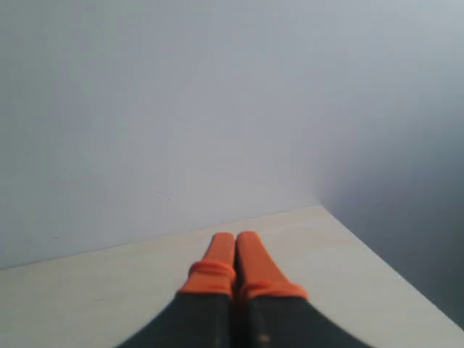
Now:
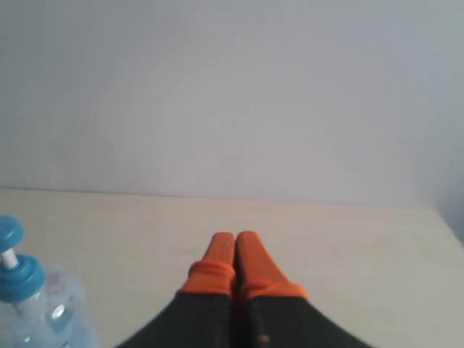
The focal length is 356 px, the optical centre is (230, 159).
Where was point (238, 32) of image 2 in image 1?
[105, 77]
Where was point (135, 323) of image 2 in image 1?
out of view
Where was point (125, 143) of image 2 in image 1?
[15, 204]
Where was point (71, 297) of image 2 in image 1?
out of view
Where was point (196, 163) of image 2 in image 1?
[95, 208]
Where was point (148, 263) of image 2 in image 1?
[57, 316]
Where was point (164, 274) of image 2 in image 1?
[75, 320]
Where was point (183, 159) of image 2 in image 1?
[80, 207]
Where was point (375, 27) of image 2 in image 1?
[220, 56]
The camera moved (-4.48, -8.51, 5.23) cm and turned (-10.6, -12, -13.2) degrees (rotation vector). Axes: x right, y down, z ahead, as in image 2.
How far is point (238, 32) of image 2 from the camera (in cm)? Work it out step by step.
Match in image 1: (105, 77)
Lens distortion: small
With the camera's turn undone = (105, 77) rotated by (10.6, 12, 13.2) degrees = (208, -10)
Disparity in y = -10 - 32 = -42 px
Pixels from centre = -10 - 159 = -169 px
Depth = (focal length * move down - pixels from centre * move ahead) / disparity = (356 * (-8.51) - (-169) * 5.23) / (-42) = (-3029.56 - (-883.87)) / (-42) = -2145.69 / (-42) = 51.1 cm
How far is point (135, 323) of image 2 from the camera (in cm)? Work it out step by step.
Match in image 1: out of view, so can't triangulate
Depth by eye ≈ 47.0 cm
